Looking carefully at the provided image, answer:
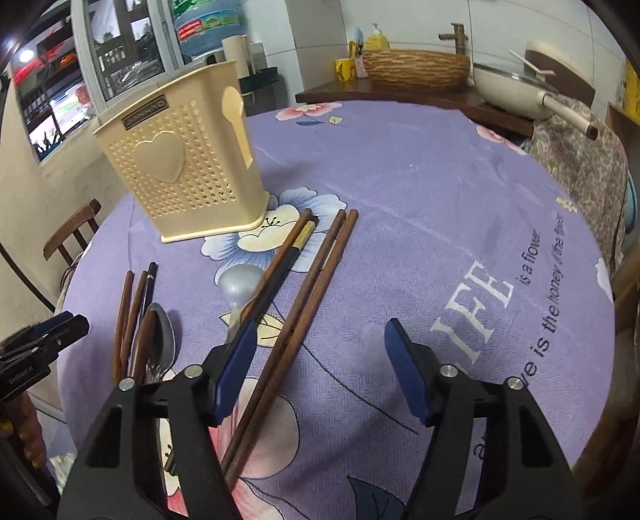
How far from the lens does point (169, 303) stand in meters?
0.19

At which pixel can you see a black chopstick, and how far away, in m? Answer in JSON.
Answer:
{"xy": [280, 272], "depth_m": 0.187}

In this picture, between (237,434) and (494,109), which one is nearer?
(237,434)

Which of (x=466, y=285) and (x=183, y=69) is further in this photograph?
(x=183, y=69)

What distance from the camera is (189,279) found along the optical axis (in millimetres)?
203

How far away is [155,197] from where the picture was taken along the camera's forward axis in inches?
8.02

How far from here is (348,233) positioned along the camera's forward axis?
202 millimetres

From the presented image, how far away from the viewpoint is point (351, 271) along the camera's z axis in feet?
0.58

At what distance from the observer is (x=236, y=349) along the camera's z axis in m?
0.09

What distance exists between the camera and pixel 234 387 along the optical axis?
0.08m

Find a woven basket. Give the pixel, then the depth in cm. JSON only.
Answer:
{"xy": [416, 68], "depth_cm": 51.4}

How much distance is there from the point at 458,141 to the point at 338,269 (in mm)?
290

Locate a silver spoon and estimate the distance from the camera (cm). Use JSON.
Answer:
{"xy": [240, 284], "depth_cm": 17.9}

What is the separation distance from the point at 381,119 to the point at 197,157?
1.163ft

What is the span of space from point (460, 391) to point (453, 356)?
0.215ft

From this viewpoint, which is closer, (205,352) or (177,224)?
(205,352)

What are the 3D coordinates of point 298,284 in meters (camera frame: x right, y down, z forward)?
(-0.015, 0.019, 0.180)

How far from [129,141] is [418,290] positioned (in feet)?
0.87

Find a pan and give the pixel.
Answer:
[508,92]

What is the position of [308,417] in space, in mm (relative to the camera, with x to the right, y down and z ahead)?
(-6, 87, 114)

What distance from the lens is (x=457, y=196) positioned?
21.2 centimetres
